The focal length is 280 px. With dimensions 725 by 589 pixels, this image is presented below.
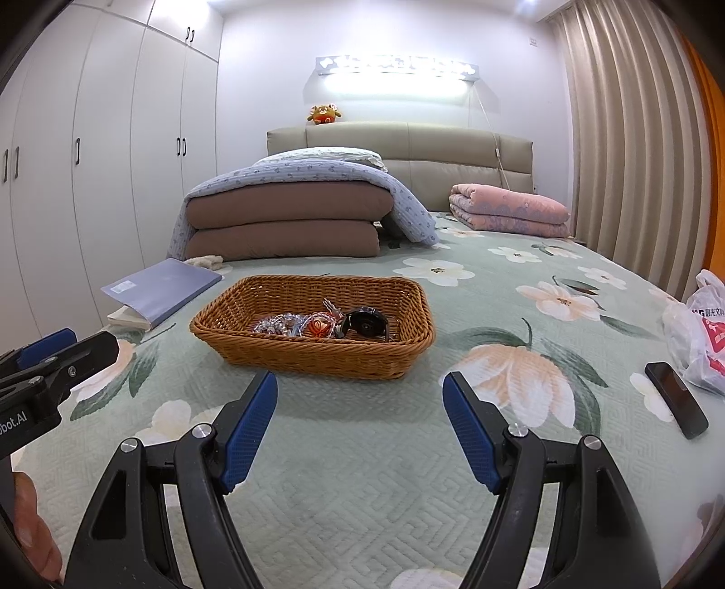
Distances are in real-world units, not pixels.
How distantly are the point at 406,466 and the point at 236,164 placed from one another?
221.7 cm

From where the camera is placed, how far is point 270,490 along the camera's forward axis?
174 millimetres

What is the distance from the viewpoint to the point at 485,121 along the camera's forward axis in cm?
157.0

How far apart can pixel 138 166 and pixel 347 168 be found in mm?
1225

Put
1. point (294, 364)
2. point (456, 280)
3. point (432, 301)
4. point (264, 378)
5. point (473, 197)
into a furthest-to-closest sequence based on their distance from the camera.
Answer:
point (473, 197) > point (456, 280) > point (432, 301) > point (294, 364) > point (264, 378)

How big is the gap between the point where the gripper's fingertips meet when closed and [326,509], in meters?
0.125

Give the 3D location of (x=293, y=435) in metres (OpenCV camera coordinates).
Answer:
(-0.062, 0.122, 0.231)

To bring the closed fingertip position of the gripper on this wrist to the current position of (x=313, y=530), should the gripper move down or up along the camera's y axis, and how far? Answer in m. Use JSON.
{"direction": "down", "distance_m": 0.126}

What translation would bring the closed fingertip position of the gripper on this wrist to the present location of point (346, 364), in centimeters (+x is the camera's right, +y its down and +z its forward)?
(-1.6, 2.9, 15.6)

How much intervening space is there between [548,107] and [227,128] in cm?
254.7

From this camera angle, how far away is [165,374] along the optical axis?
11.56 inches

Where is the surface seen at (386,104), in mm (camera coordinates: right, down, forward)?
(176, -1381, 1587)

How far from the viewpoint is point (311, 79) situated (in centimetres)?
151.2

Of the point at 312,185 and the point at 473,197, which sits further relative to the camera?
the point at 473,197

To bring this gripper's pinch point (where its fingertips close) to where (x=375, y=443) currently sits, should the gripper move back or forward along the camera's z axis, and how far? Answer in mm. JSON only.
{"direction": "forward", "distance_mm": 93}

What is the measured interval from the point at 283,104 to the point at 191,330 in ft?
6.605

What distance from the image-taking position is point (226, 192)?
27.13 inches

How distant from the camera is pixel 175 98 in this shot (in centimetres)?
109.8

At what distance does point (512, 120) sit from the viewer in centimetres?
153.4

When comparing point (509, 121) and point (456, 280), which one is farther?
point (509, 121)

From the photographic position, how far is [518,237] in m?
1.111

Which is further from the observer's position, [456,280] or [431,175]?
[431,175]

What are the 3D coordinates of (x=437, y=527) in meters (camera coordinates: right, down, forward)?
(0.054, 0.161, 0.145)

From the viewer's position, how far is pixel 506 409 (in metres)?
0.246

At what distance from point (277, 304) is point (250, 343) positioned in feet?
0.567

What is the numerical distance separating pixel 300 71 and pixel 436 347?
215.0cm

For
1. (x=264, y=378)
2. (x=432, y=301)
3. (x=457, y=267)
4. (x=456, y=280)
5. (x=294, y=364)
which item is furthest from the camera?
(x=457, y=267)
